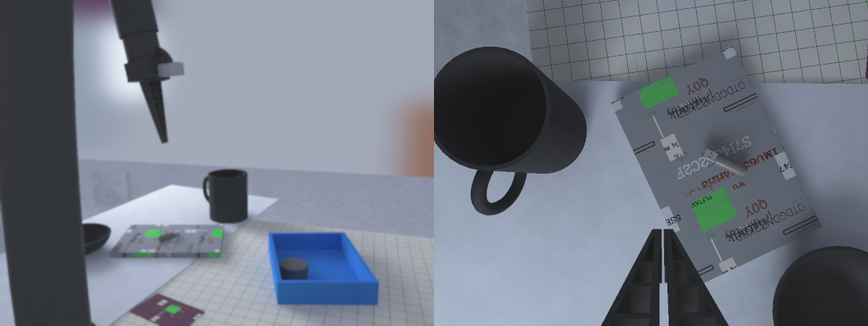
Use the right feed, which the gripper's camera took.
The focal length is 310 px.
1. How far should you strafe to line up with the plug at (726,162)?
Should be 2.3 inches to the right.
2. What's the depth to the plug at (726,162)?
Approximately 10.9 inches.
